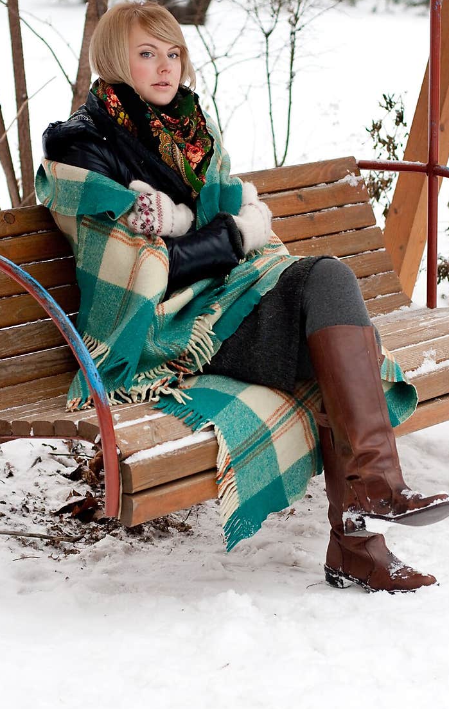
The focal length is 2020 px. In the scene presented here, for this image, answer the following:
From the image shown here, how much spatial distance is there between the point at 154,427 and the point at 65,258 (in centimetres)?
146

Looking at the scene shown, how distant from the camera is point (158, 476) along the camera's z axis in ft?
14.4

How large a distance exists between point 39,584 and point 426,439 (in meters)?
2.42

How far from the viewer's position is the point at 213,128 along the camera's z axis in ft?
19.2

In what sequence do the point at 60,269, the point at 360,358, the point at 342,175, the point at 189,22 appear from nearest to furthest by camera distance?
1. the point at 360,358
2. the point at 60,269
3. the point at 342,175
4. the point at 189,22

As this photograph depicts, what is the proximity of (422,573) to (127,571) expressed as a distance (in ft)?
2.86

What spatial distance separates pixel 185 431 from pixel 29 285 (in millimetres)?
488

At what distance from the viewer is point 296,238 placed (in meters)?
7.06

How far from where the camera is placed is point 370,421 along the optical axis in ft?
15.5

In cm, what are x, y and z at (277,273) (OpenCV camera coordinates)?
(14, -21, 519)

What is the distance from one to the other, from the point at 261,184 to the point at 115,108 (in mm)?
1540

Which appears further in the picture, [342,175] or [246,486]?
[342,175]

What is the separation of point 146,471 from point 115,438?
0.35ft

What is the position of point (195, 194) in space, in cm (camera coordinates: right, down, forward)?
(-8, -44, 557)

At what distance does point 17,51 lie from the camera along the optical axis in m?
8.36

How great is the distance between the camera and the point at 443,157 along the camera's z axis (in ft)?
27.1

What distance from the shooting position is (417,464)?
6.97 m

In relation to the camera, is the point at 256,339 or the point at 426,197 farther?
the point at 426,197

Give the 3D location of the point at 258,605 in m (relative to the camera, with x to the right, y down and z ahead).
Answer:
(0.08, 0.61, 4.89)

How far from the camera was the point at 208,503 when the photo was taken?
6640 mm

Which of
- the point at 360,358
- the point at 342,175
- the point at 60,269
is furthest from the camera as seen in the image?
the point at 342,175

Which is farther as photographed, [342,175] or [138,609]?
[342,175]

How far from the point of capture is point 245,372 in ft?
16.5
